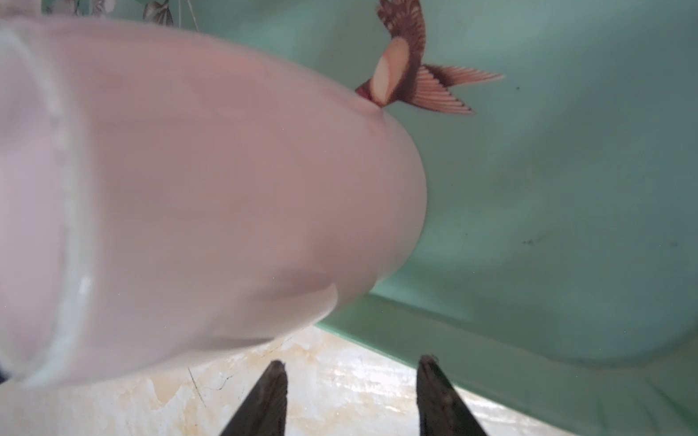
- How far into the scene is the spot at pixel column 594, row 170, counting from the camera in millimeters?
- 95mm.
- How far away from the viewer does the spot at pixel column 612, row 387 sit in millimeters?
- 89mm.
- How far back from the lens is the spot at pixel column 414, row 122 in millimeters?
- 123mm.
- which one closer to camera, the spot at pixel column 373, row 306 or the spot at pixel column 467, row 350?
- The spot at pixel column 467, row 350.
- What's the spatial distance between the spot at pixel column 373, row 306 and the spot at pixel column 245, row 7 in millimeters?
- 165mm.
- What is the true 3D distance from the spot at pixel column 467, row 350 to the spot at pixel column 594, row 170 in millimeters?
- 71mm.
